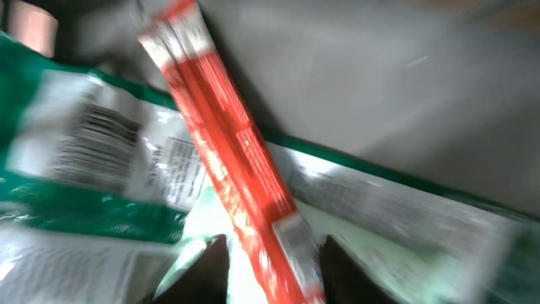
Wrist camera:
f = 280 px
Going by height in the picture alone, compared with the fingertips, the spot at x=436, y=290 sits lower.
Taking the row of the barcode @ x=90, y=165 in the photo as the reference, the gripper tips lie below it.
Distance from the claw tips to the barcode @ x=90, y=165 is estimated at 9.2 cm.
